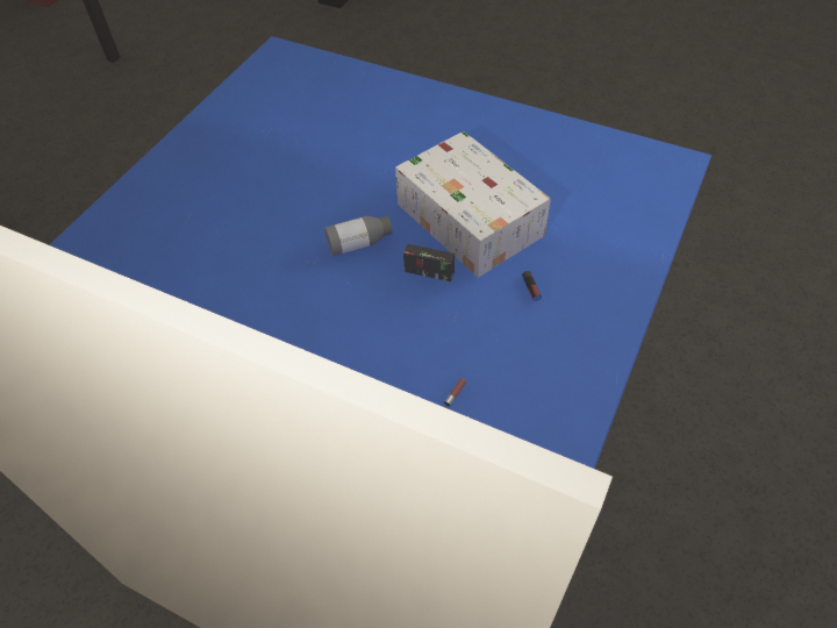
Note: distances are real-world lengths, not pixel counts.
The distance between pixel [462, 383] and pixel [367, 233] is 0.294 m.
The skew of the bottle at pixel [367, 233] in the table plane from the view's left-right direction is 20°.
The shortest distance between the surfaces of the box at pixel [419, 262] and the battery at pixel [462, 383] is 0.178 m.
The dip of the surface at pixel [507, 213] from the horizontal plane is 0°.
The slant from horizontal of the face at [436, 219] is 90°.
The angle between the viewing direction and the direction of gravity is 38°.
